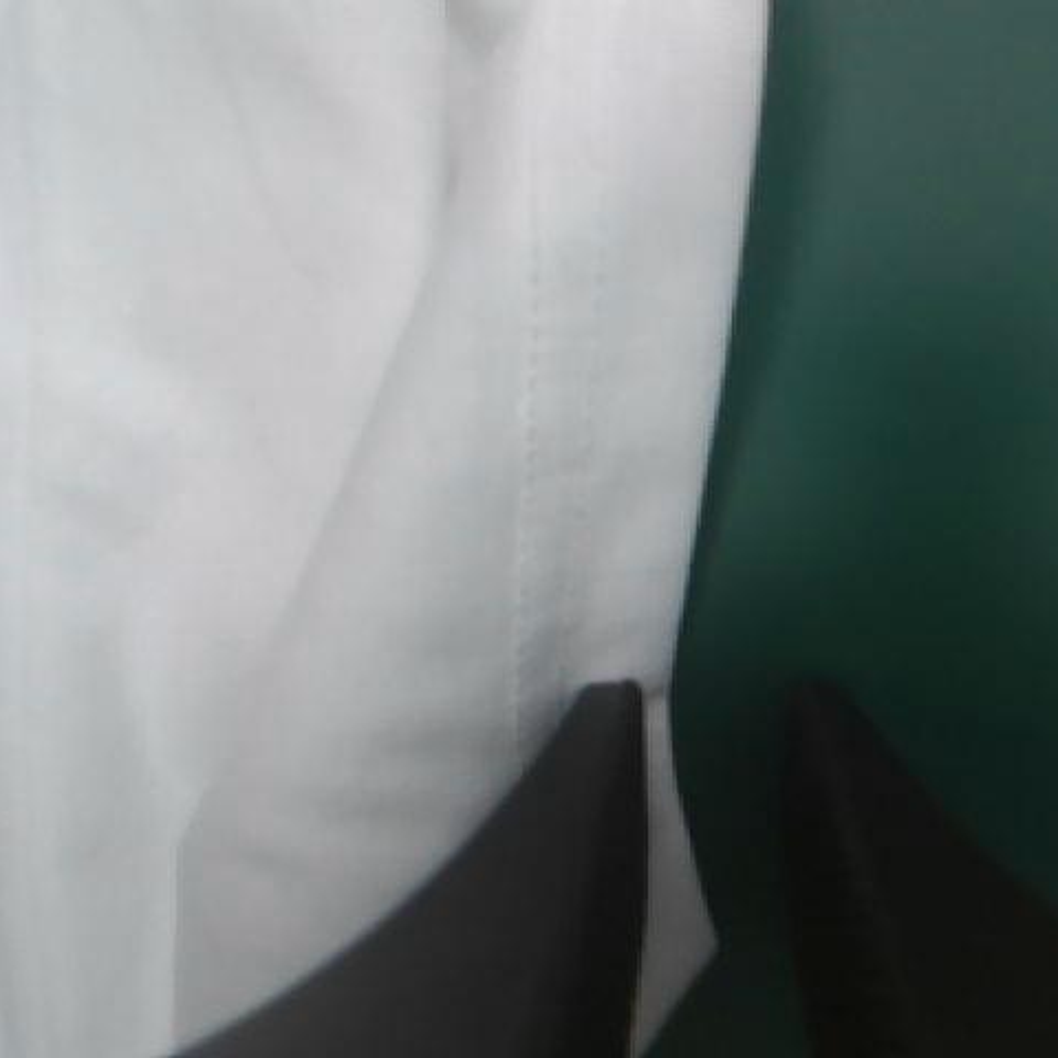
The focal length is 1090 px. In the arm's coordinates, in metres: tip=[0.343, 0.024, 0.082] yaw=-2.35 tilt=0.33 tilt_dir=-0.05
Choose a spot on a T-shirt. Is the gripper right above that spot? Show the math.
T-shirt: pixel (281, 441)
Going straight down, the gripper lands at: (711, 754)
Gap right in the image ≈ -0.051 m
Gap up in the image ≈ 0.034 m
Image right, in the arm's axes = (cos(yaw), sin(yaw)) = (cos(-2.35), sin(-2.35)) = (-0.703, -0.711)
Image up, in the arm's axes = (-sin(yaw), cos(yaw)) = (0.711, -0.703)
Move = gap right · image right + gap up · image up = -0.051 · (-0.703, -0.711) + 0.034 · (0.711, -0.703) = (0.060, 0.012) m
Target = tip + move = (0.343, 0.024) + (0.060, 0.012) = (0.403, 0.036) m
Distance to move = √(0.060² + 0.012²) = 0.061 m
Lined up (within 0.02 m)? 0.061 ≥ 0.02, so no
